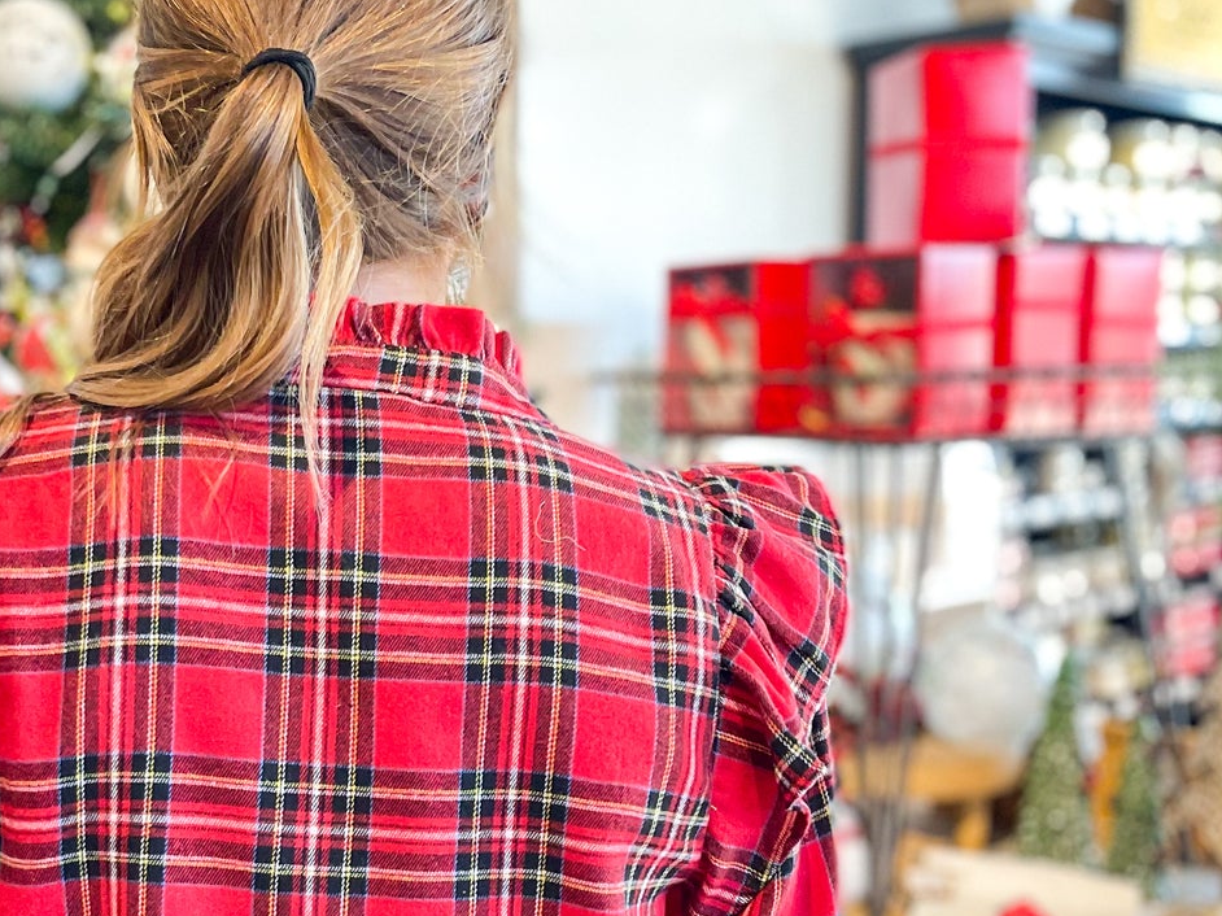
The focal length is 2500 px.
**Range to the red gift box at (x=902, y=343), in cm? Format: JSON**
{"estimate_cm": 214.3}

